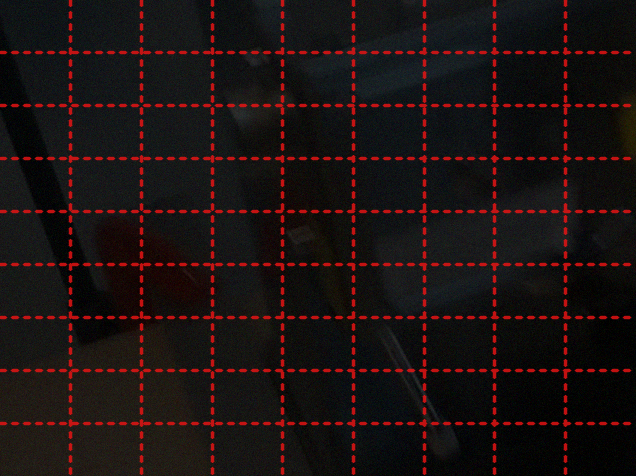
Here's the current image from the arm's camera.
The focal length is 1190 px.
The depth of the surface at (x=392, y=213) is 38.1 cm.
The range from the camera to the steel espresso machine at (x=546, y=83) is 37.1 cm.
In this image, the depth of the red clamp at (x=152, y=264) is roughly 81.3 cm.
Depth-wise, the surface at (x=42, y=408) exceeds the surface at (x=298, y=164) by 39.8 cm.
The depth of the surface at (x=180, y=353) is 73.7 cm.
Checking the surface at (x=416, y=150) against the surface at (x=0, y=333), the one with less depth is the surface at (x=416, y=150).
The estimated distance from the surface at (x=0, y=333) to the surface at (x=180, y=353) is 67.1 cm.
